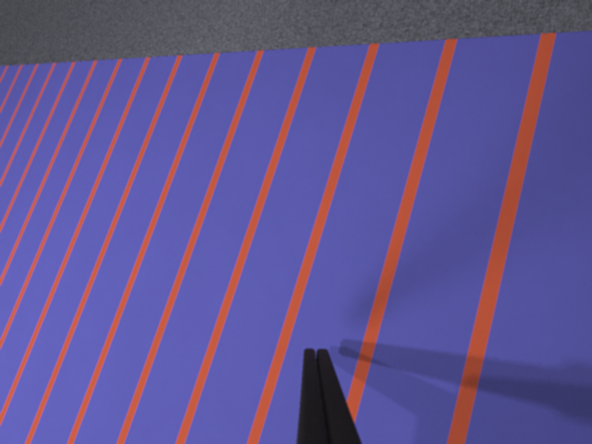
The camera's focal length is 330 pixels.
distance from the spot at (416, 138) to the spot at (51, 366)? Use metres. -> Approx. 0.327 m.
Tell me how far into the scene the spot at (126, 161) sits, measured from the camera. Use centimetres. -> Approx. 29.5 cm.
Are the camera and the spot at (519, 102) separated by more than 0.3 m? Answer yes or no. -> No.
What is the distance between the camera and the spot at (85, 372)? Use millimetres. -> Approx. 249 mm.
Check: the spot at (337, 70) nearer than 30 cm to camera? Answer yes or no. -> Yes.
